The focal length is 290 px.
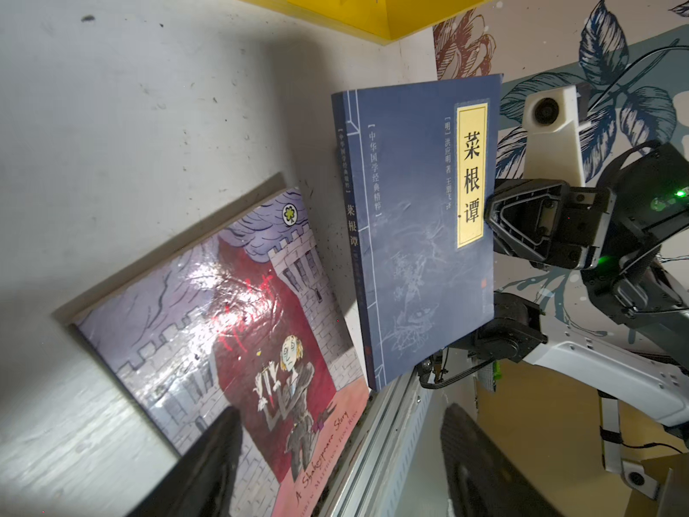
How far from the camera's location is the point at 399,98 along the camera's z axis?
0.545ft

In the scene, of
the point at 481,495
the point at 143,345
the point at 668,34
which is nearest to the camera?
the point at 481,495

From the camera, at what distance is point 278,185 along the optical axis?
19.9cm

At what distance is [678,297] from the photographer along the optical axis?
312mm

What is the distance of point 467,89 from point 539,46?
519mm

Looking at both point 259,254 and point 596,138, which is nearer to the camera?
point 259,254

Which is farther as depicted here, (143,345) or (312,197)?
(312,197)

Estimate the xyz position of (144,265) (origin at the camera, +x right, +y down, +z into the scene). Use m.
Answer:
(-0.089, 0.003, 0.127)

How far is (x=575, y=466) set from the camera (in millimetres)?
910

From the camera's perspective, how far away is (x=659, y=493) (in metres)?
0.61

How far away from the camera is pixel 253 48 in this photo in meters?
0.18

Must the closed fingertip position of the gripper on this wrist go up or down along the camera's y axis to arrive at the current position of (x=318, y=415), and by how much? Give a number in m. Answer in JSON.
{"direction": "down", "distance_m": 0.061}

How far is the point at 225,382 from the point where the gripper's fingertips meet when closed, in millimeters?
88

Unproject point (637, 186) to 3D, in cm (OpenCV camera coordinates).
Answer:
(26.8, -6.2, 26.9)

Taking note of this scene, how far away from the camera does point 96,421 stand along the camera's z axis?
0.371ft

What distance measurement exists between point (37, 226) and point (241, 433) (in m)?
0.10

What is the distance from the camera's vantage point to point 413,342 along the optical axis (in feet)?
0.75

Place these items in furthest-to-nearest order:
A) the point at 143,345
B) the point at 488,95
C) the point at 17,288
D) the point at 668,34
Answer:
the point at 668,34 > the point at 488,95 > the point at 143,345 > the point at 17,288

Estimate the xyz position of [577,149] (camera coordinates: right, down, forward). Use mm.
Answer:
(199, -87, 249)

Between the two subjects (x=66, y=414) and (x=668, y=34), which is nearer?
(x=66, y=414)

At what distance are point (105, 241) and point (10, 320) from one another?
1.41 inches

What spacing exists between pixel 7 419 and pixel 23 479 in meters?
0.02

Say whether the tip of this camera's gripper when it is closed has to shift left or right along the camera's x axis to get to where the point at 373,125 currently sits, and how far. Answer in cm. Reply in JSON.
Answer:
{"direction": "right", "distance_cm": 1.8}

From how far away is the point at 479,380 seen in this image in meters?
0.86

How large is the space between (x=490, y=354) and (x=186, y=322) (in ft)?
1.41

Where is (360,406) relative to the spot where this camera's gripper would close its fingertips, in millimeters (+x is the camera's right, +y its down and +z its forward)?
(16, 74, 167)

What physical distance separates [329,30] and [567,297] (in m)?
0.74
